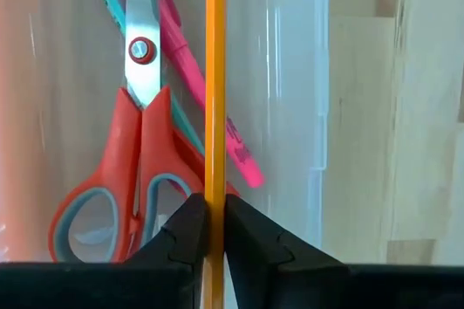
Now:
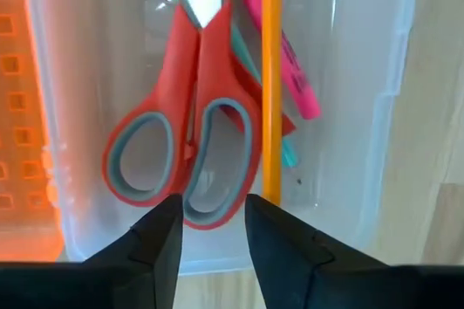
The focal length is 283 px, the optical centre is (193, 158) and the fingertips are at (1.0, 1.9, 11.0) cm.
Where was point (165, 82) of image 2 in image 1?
[109, 160]
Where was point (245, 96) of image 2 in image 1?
[187, 171]
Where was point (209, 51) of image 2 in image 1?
[150, 131]
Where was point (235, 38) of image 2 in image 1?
[179, 116]
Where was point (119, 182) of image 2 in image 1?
[66, 259]
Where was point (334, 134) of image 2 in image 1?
[276, 200]
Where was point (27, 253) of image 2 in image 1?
out of view
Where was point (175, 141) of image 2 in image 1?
[121, 214]
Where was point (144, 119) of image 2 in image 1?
[89, 194]
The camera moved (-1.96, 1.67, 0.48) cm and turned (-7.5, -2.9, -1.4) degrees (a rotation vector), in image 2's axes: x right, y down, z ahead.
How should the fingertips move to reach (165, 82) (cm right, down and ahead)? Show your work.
Same point in image 1: (109, 160)
Lens distortion: small
Without the rotation = (109, 160) rotated by (7.5, 2.9, 1.4) degrees = (124, 121)
Parallax in x = 124 − 165 = -41 px
Pixels from centre = 124 − 193 = -69 px
Depth = (focal length × move right − pixels from centre × move ahead) ÷ parallax = (283 × (-1.96) − (-69) × 0.48) ÷ (-41) = (-554.68 − (-33.12)) ÷ (-41) = -521.56 ÷ (-41) = 12.7 cm
Right of the camera = (x − centre x) × depth ÷ focal length = (165 − 193) × 12.7 ÷ 283 = -1.3 cm
Down from the camera = (y − centre y) × depth ÷ focal length = (82 − 158) × 12.7 ÷ 283 = -3.4 cm
Offset = (right, down, depth) − fingertips = (-1.3, -3.4, 12.7) − (1.0, 1.9, 11.0) = (-2.3, -5.3, 1.7) cm
Between the fingers? no
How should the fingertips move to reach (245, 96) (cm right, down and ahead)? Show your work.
Same point in image 1: (187, 171)
Lens distortion: small
Without the rotation = (187, 171) rotated by (7.5, 2.9, 1.4) degrees = (201, 134)
Parallax in x = 201 − 245 = -44 px
Pixels from centre = 201 − 193 = 8 px
Depth = (focal length × move right − pixels from centre × move ahead) ÷ parallax = (283 × (-1.96) − 8 × 0.48) ÷ (-44) = (-554.68 − 3.84) ÷ (-44) = -558.52 ÷ (-44) = 12.7 cm
Right of the camera = (x − centre x) × depth ÷ focal length = (245 − 193) × 12.7 ÷ 283 = 2.3 cm
Down from the camera = (y − centre y) × depth ÷ focal length = (96 − 158) × 12.7 ÷ 283 = -2.8 cm
Offset = (right, down, depth) − fingertips = (2.3, -2.8, 12.7) − (1.0, 1.9, 11.0) = (1.3, -4.7, 1.7) cm
Between the fingers? no
